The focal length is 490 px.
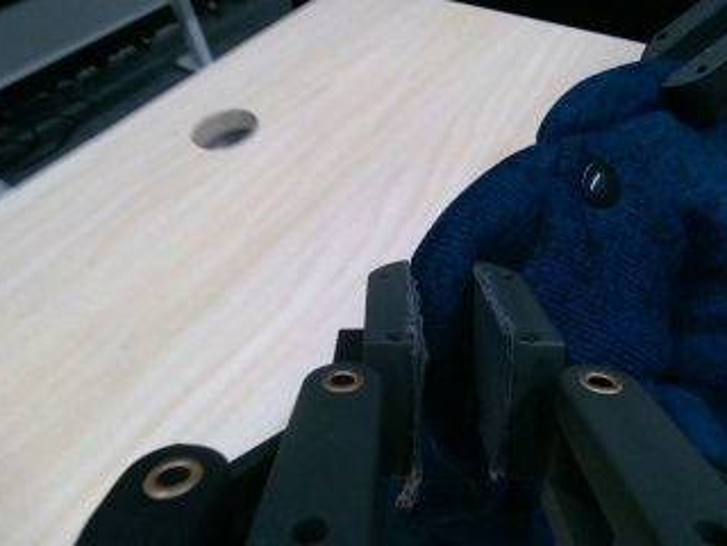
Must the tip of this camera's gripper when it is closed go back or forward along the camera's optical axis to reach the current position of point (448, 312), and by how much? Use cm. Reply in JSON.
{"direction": "back", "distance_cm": 1.8}

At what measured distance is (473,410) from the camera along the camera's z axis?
93mm

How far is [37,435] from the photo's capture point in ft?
0.790

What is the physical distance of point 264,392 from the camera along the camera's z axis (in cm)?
23.7

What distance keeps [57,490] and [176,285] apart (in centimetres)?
11.2

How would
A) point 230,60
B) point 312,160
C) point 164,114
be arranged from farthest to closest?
point 230,60
point 164,114
point 312,160

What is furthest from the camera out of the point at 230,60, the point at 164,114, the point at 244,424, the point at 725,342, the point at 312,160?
the point at 230,60

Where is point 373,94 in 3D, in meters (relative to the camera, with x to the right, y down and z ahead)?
(0.008, -0.137, 0.380)

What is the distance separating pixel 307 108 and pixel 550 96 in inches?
7.14

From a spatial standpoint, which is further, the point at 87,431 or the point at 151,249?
the point at 151,249

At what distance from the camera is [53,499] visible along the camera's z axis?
8.70 inches

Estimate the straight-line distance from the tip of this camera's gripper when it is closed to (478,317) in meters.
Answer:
0.024

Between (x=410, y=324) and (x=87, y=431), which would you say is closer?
(x=410, y=324)

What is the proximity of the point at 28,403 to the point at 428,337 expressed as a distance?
24.2 centimetres

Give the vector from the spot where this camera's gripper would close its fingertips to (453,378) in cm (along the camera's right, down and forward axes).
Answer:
(0.0, 1.3, -1.7)

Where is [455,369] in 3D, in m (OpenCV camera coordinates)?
(0.018, 0.019, 0.095)

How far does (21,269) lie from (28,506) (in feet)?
0.495

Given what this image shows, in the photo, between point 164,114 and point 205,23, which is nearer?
point 164,114

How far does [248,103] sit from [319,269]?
18.7cm

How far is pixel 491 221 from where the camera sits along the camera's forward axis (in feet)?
0.317

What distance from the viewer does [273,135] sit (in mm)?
363

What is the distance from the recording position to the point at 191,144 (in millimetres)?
370

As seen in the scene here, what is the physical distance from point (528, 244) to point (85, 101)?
2044mm

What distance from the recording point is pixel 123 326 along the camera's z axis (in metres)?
0.274

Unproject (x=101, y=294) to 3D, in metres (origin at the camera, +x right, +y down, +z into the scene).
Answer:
(-0.148, 0.012, 0.290)

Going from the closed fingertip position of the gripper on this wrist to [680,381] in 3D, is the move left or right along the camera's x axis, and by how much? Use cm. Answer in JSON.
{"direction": "right", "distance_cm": 7.0}

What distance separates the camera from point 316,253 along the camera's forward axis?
11.30 inches
